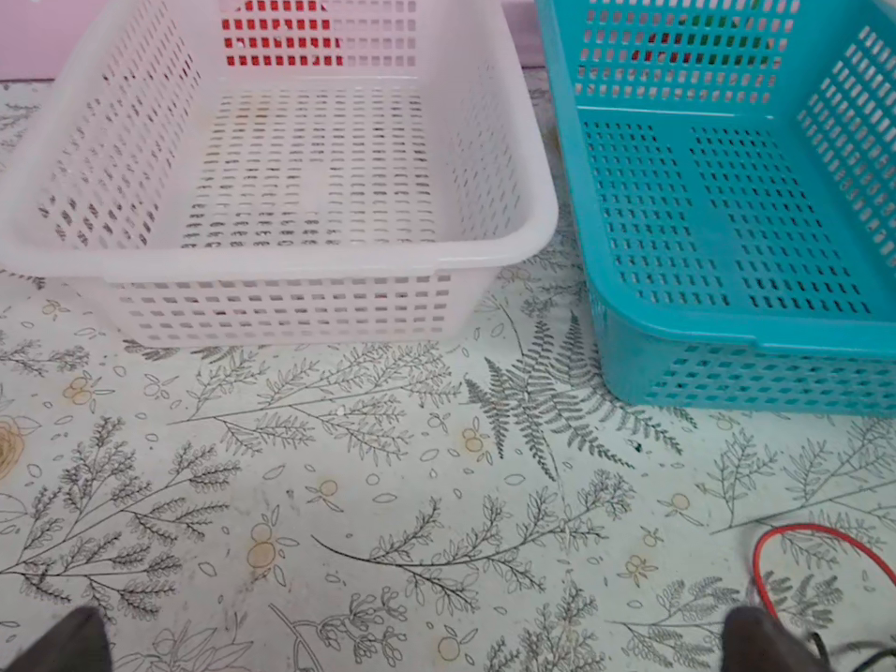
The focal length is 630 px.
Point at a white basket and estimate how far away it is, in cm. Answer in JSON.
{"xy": [276, 172], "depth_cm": 46.7}
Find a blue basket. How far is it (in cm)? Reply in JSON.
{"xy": [844, 246], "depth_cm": 43.6}
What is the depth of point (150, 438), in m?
0.331
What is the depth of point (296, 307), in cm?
32.5
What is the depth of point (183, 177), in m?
0.454
